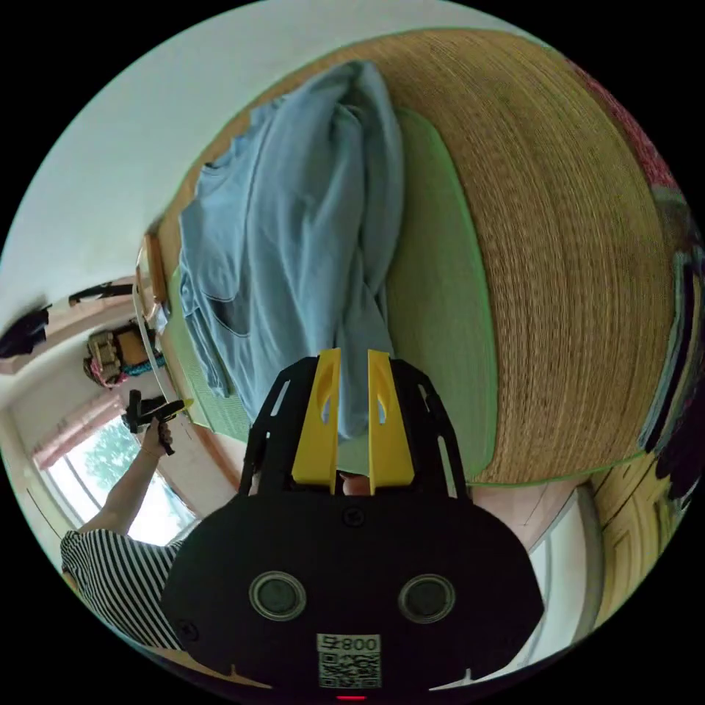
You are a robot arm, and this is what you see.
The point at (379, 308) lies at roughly 0.25 meters from the camera.
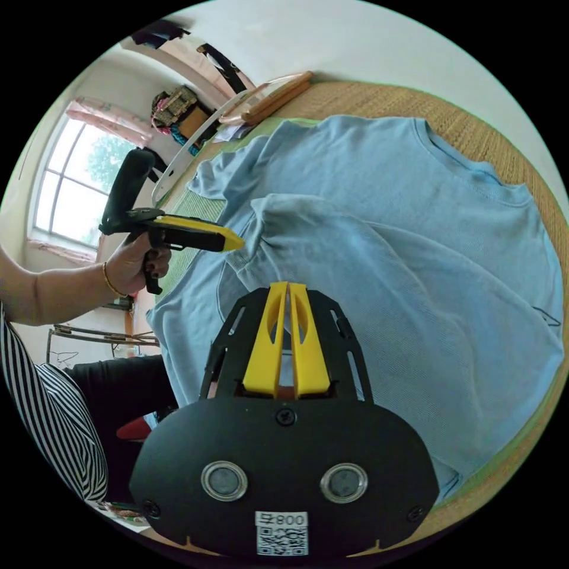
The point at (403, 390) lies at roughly 0.11 meters from the camera.
